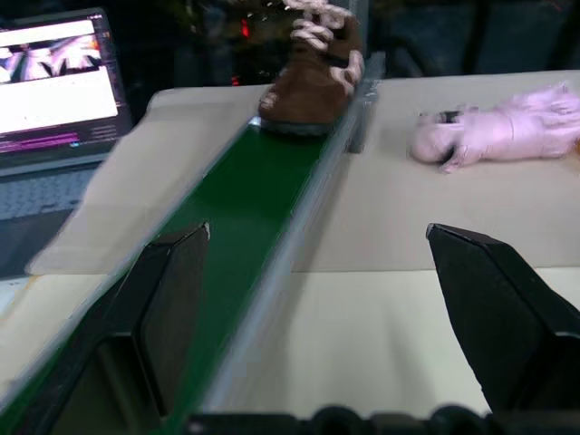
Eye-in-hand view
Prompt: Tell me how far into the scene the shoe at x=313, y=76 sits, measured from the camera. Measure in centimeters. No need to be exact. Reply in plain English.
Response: In camera coordinates, the shoe at x=313, y=76 has a depth of 32 centimeters.

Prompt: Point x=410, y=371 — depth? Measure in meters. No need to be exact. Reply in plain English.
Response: Along the camera's viewing axis, point x=410, y=371 is 0.21 meters out.

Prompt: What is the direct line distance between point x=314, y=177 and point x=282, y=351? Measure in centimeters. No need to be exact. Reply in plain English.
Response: The estimated distance from point x=282, y=351 to point x=314, y=177 is 12 centimeters.

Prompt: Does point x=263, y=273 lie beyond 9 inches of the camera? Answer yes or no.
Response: No.

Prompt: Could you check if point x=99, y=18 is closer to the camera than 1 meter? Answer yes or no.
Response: Yes.

